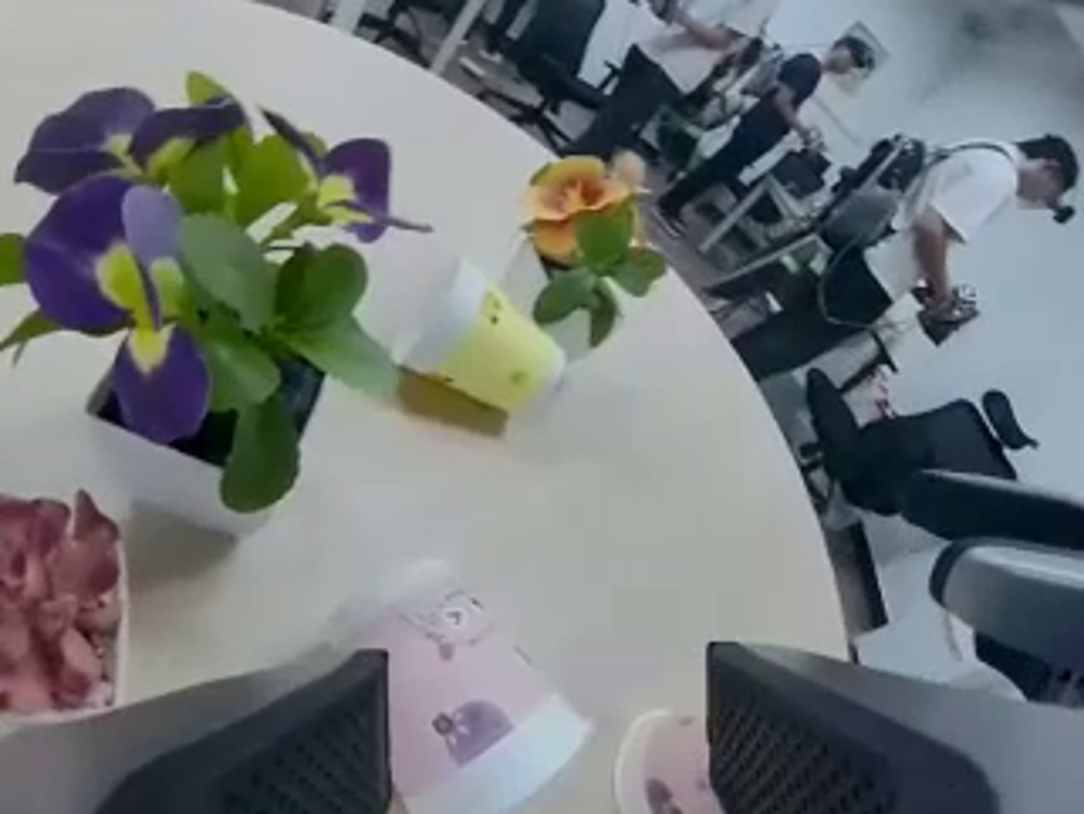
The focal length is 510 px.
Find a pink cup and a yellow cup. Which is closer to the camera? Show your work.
Pink cup: pixel (484, 727), depth ≈ 14.1 cm
Yellow cup: pixel (477, 342), depth ≈ 26.5 cm
Depths: 14.1 < 26.5
Answer: pink cup
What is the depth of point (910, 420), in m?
2.057
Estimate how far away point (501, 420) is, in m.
0.320
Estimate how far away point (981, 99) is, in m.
2.999
